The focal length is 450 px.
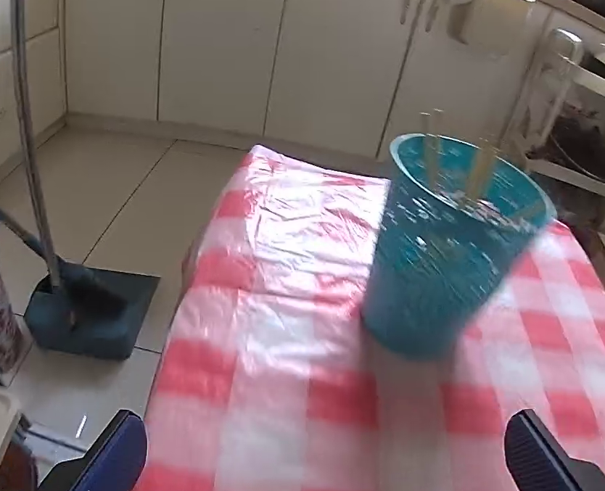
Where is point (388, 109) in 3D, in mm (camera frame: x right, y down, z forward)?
(257, -419, 1305)

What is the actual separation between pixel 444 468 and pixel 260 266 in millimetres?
245

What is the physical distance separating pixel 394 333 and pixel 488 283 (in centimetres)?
9.4

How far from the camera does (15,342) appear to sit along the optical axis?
28.81 inches

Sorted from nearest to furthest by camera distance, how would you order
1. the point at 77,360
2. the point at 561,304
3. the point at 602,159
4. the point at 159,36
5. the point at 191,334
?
the point at 191,334
the point at 561,304
the point at 77,360
the point at 602,159
the point at 159,36

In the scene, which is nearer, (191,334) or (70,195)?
(191,334)

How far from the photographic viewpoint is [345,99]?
1.31 m

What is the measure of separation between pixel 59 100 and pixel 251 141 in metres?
0.71

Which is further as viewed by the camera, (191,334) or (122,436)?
(191,334)

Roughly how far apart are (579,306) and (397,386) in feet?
0.95

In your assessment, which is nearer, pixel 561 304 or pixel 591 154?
pixel 561 304

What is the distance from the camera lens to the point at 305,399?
1.054 ft

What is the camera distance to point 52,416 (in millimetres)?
674

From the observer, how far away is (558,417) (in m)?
0.34

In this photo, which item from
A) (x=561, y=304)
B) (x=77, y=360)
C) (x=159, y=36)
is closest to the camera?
(x=561, y=304)

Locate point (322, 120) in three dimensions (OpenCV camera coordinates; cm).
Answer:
(6.0, -39.1, 136.2)

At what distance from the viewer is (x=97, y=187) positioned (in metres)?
1.22

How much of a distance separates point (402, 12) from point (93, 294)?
105.6cm

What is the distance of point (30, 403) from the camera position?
681 millimetres

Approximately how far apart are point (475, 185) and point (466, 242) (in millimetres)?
96

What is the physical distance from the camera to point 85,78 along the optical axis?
4.366 feet

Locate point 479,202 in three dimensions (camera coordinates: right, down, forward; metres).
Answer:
(0.152, -0.039, 0.366)

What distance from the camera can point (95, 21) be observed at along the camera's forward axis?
1199 mm
